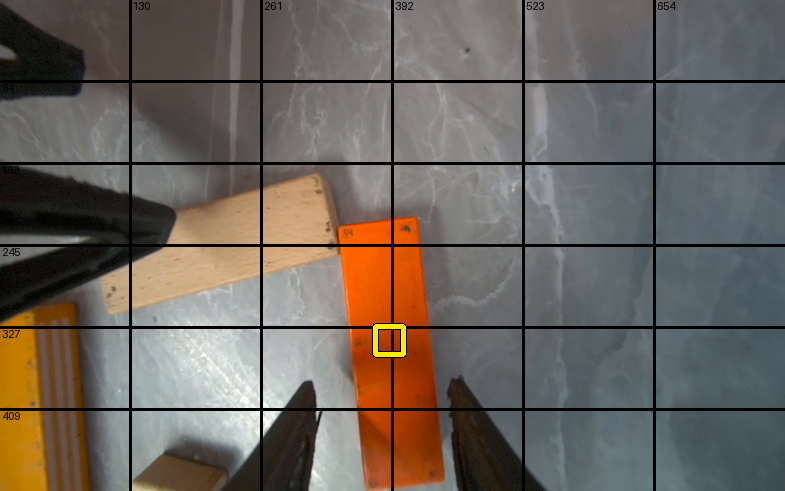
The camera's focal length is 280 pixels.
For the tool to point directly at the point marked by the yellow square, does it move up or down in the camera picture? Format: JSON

{"value": "up"}

